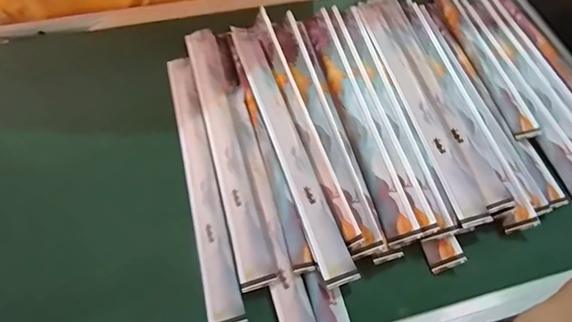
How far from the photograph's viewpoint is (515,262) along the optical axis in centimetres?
31.7

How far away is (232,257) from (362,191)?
0.416 feet

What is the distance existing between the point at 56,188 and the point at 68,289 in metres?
0.133

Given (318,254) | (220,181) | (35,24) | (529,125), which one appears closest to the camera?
(318,254)

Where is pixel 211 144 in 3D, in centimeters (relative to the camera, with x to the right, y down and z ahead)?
(-7.1, -1.6, 34.9)

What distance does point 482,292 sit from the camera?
12.01 inches

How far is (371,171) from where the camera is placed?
0.331 m

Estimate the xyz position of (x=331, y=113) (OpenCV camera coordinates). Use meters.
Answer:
(0.045, -0.047, 0.356)

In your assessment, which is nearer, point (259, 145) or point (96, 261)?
point (259, 145)

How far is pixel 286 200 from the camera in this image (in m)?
0.318

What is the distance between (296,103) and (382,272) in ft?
0.580

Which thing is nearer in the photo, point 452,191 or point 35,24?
point 452,191

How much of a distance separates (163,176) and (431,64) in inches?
13.98

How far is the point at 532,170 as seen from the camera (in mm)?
349

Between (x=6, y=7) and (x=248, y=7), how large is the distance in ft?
0.972

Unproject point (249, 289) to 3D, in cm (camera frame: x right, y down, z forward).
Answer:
(-2.9, 10.5, 29.6)

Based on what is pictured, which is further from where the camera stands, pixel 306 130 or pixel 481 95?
pixel 481 95

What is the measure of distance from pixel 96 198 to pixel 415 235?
1.243 ft

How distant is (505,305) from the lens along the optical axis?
0.985 ft

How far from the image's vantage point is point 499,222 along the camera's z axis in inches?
12.79

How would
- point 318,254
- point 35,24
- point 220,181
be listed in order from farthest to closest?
point 35,24
point 220,181
point 318,254

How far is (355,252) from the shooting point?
30.5 centimetres

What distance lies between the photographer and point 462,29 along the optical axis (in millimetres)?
425
